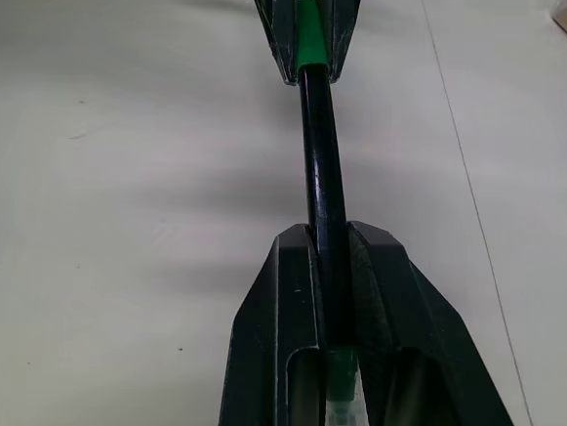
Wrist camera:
Q: Camera-to-surface at (168, 249) range, in m?
A: 0.183 m
Q: Where along the depth axis is the surface at (410, 298), counting from the camera, in m?
A: 0.066 m
Q: Depth estimate for the surface at (378, 237), please. (Unit: m)
A: 0.079 m
Q: The surface at (165, 205) — depth, in m?
A: 0.191 m
Q: Is the surface at (564, 19) further back in the scene than the surface at (324, 211)?
A: Yes
